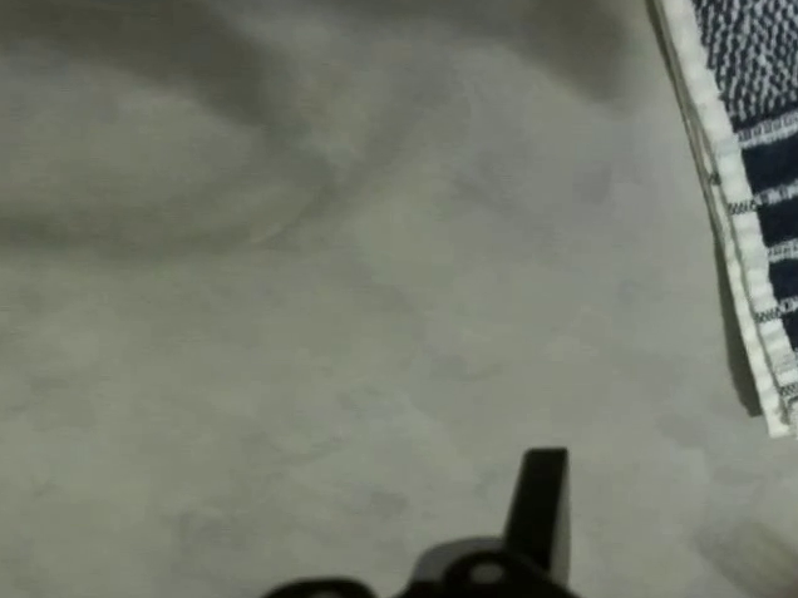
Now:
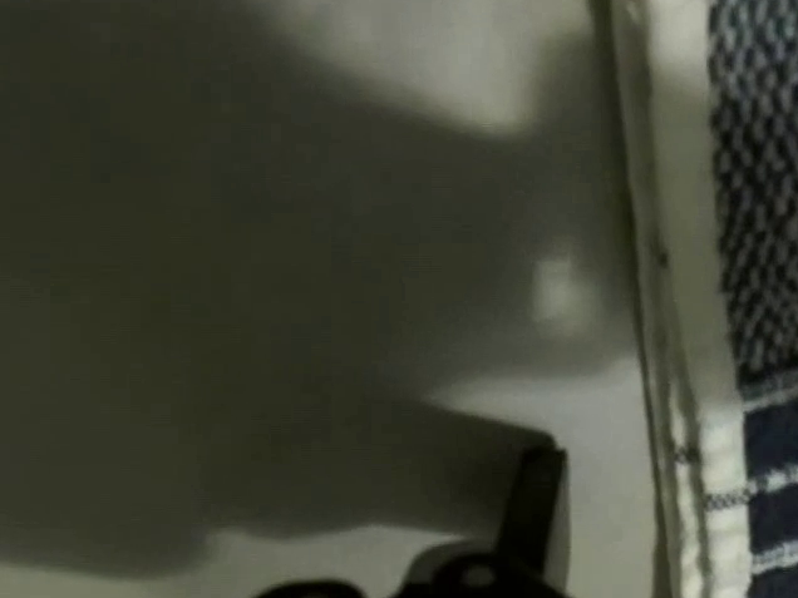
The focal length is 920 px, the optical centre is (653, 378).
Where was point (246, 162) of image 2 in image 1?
[460, 14]
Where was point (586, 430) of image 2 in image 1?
[653, 162]
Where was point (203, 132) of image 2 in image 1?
[441, 1]
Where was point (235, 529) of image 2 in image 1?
[472, 209]
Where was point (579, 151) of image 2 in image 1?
out of view
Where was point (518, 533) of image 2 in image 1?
on the gripper
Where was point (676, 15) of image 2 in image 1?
out of view
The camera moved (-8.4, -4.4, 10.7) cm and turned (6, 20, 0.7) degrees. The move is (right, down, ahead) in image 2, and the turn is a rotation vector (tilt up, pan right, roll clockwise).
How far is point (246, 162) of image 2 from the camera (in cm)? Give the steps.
Same point in image 1: (460, 14)
Lens distortion: small
Corrected for the turn = (460, 14) rotated by (-6, -20, -0.7) degrees = (92, 82)
Shift in x = 92 - 246 = -154 px
Pixels from centre = 92 - 653 = -561 px
Depth = (focal length * move right - pixels from centre * move ahead) / shift = (920 * (-8.4) - (-561) * 10.7) / (-154) = (-7728 - (-6002.7)) / (-154) = -1725.3 / (-154) = 11.2 cm
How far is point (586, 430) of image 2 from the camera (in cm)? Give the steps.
Same point in image 1: (653, 162)
Lens distortion: small
Corrected for the turn = (653, 162) rotated by (-6, -20, -0.7) degrees = (319, 254)
Shift in x = 319 - 586 = -267 px
Pixels from centre = 319 - 653 = -334 px
Depth = (focal length * move right - pixels from centre * move ahead) / shift = (920 * (-8.4) - (-334) * 10.7) / (-267) = (-7728 - (-3573.8)) / (-267) = -4154.2 / (-267) = 15.6 cm
